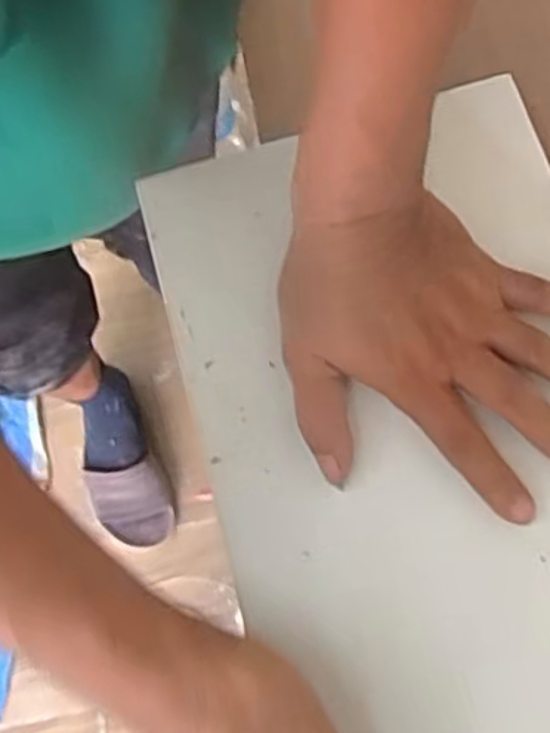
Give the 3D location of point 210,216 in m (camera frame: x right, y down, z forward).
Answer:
(-0.032, -0.077, 0.430)

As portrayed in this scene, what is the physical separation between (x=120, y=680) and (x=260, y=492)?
105 mm

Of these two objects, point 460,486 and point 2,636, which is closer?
point 2,636

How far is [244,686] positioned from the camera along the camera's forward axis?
32.0cm

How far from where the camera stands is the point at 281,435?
0.399 m

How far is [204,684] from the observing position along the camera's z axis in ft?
1.049

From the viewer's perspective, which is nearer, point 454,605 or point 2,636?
point 2,636

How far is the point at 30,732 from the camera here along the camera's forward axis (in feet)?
3.773

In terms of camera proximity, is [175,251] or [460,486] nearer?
[460,486]

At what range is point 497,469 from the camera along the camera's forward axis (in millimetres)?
369

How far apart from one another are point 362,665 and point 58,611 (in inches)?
5.31

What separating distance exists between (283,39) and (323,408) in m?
0.241

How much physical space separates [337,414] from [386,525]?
5.5cm

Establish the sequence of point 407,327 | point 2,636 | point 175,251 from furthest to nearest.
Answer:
point 175,251
point 407,327
point 2,636

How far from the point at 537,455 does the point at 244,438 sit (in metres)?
0.136

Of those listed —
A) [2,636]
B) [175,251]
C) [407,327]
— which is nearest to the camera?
[2,636]

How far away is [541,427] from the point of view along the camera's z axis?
0.370 m

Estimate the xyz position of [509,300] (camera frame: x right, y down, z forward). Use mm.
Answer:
(110, -31, 386)

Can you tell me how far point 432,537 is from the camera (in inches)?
14.94

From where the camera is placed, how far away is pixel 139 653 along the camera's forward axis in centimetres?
31.8

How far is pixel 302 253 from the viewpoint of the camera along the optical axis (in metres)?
0.388

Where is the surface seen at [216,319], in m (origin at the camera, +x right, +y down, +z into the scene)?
(-0.028, -0.023, 0.418)

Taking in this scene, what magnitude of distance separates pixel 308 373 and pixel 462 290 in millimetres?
80
